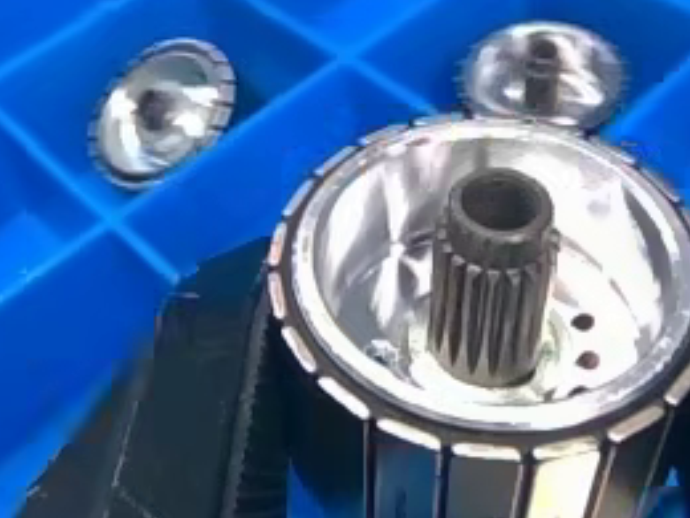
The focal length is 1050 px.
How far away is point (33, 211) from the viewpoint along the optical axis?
22.7 cm

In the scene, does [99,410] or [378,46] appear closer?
[99,410]

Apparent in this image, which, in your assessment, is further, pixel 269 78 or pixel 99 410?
pixel 269 78

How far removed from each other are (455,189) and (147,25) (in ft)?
0.541

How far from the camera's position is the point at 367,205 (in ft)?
0.289

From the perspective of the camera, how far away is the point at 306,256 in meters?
0.084

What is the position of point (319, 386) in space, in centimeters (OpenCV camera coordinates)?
(-0.2, 0.9, 7.6)

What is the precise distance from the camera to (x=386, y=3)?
26.1 cm

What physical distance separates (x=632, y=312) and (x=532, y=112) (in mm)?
133

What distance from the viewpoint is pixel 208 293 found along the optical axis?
0.268 feet

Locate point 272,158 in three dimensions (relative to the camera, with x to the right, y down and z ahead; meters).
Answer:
(-0.014, -0.020, 0.204)

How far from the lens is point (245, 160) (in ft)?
0.654

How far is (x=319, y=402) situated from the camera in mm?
77

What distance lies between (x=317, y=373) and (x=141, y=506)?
17 mm

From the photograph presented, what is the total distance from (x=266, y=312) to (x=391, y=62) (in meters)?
0.144

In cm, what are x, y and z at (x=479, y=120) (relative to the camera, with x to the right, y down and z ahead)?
(1.2, -1.2, 9.2)

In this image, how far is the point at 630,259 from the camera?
8.5cm

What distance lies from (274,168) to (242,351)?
13.3 centimetres

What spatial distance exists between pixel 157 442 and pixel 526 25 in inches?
6.80

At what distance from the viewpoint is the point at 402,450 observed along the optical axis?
75mm
